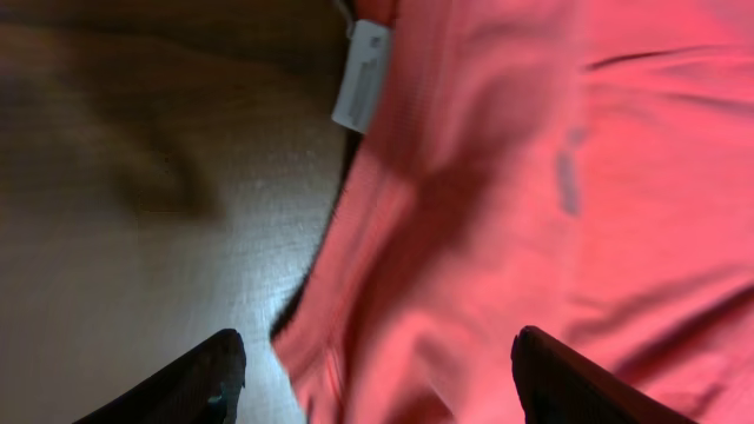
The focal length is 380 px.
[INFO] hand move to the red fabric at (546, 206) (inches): right 2.8, up 0.1 and forward 3.0
